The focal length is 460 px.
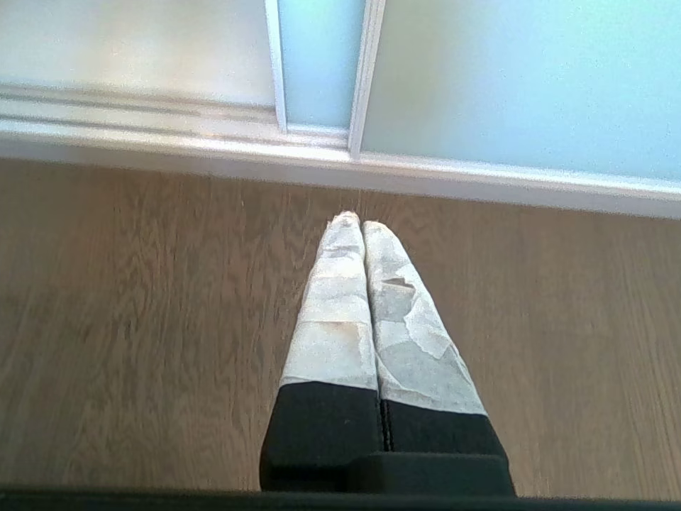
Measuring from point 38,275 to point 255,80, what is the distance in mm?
479

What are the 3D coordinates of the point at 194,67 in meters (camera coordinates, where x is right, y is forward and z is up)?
(-0.253, 0.781, 0.326)

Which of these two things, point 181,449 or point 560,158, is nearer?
point 181,449

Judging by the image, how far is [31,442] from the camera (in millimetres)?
619

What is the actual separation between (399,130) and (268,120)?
8.95 inches

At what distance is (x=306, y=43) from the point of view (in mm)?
578

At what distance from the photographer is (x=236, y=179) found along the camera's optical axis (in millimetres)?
791

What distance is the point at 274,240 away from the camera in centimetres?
75.6

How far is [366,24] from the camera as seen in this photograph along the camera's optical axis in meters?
0.509

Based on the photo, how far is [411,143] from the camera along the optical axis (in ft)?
2.281

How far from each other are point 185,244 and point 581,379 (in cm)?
65.8

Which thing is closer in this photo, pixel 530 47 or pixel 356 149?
pixel 530 47

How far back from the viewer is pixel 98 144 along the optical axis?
735 millimetres

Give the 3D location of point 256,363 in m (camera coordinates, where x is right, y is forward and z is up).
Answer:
(-0.127, 0.684, -0.162)

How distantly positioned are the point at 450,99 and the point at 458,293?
30.3cm

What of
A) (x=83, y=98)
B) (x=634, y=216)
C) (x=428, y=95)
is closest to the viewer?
(x=428, y=95)

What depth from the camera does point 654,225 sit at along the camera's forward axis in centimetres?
81.7

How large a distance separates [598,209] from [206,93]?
0.702 m

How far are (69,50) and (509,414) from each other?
0.945 meters

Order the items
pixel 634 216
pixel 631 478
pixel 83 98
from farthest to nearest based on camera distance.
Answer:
1. pixel 634 216
2. pixel 83 98
3. pixel 631 478

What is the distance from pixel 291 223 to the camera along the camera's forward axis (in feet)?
2.521

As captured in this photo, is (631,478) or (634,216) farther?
(634,216)

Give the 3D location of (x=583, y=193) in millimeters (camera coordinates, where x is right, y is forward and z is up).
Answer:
(400, 773, 102)
